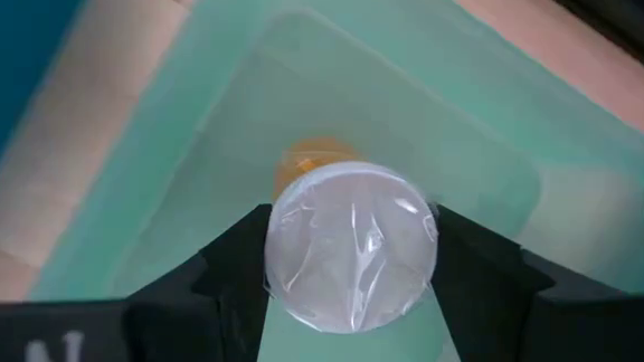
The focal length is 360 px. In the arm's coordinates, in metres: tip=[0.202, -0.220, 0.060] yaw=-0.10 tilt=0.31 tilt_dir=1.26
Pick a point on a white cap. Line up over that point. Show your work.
White cap: pixel (351, 243)
Spot straight below the gripper: (352, 223)
Error right in the picture ≈ -0.003 m
Error up in the picture ≈ 0.000 m
Picture right, in the arm's axes = (cos(yaw), sin(yaw)) = (cos(-0.10), sin(-0.10)) = (0.995, -0.100)
Picture up, in the arm's axes = (-sin(yaw), cos(yaw)) = (0.100, 0.995)
Move = error right · picture right + error up · picture up = -0.003 · (0.995, -0.100) + 0.000 · (0.100, 0.995) = (-0.003, 0.000) m
Goal = tip + move = (0.202, -0.220) + (-0.003, 0.000) = (0.199, -0.220) m
Distance to move = √((-0.003)² + 0.000²) = 0.003 m
Lined up to begin with (within 0.02 m)? 0.003 < 0.02, so yes
